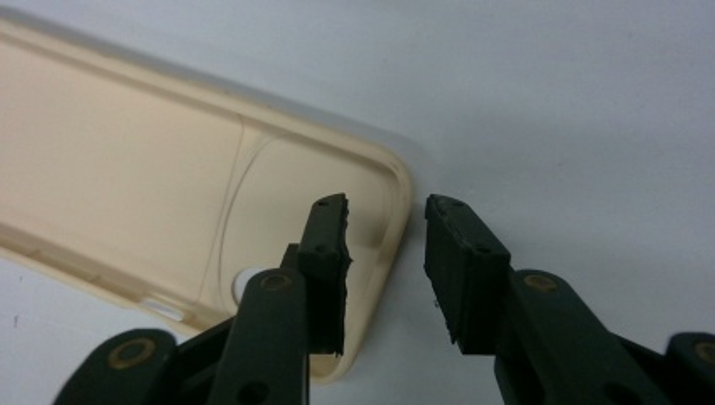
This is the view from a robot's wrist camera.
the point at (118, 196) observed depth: 12.8 centimetres
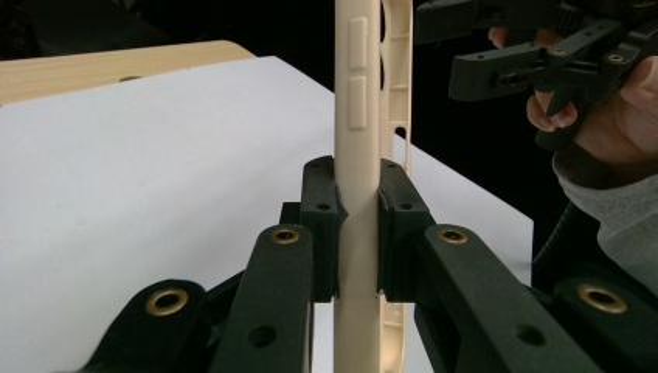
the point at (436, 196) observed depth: 44.9 centimetres
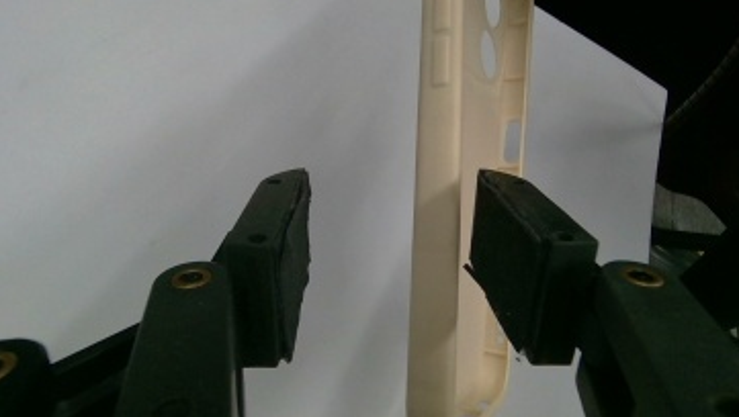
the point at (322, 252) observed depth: 22.7 centimetres
